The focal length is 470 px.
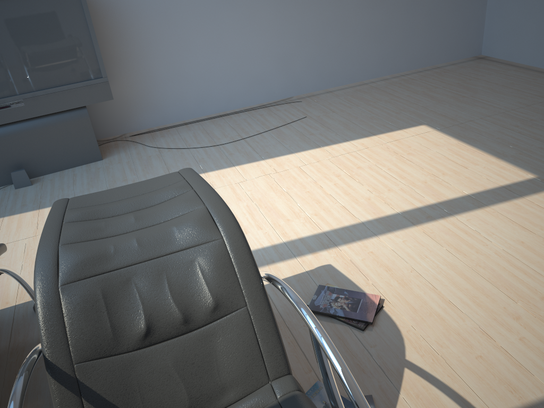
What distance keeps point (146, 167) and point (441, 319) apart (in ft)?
8.96

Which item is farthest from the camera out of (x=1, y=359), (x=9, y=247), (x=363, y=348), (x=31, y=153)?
(x=31, y=153)

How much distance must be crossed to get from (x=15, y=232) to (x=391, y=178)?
264cm

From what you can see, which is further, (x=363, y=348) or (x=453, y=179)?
(x=453, y=179)

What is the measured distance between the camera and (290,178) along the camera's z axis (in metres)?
3.52

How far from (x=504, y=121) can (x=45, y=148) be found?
3.91m

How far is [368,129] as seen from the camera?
4195 mm

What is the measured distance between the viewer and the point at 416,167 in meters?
3.45

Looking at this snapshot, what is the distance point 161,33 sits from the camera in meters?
4.41

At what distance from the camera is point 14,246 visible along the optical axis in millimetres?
3086

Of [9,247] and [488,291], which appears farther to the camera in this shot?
[9,247]

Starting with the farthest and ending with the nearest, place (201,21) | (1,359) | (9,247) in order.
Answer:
1. (201,21)
2. (9,247)
3. (1,359)

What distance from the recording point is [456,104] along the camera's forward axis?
4.51 m

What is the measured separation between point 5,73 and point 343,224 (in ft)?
9.50

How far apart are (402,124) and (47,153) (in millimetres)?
3109

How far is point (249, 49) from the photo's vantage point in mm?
4772

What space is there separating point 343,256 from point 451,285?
1.90 feet

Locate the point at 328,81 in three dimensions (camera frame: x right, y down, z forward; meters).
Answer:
(0.62, -1.36, 5.24)

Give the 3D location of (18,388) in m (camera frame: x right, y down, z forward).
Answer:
(-0.64, 0.46, 1.19)

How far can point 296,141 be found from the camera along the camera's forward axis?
4.15 meters

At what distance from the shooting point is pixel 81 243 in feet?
5.52

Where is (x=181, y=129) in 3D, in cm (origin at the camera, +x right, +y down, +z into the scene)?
(-91, -75, 474)

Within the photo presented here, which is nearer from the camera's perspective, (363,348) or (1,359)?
(363,348)
